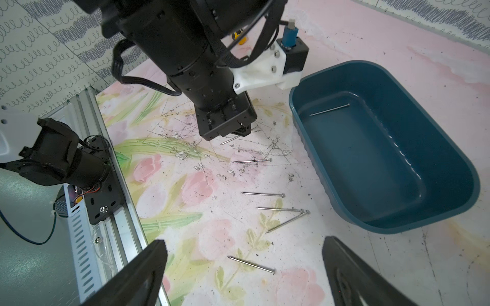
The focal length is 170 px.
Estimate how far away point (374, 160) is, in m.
0.292
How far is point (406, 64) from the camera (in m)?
0.357
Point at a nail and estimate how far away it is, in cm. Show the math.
Position in the image: (259, 267)
Edge pixels: (228, 255), (274, 272)
Size in the image = √((274 − 228)² + (272 − 255)²) = 49 px
True size ≈ 7.3 cm
Depth = focal length × true size ÷ size in the image = 170 × 7.3 ÷ 49 = 25.3 cm
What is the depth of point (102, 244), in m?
0.317
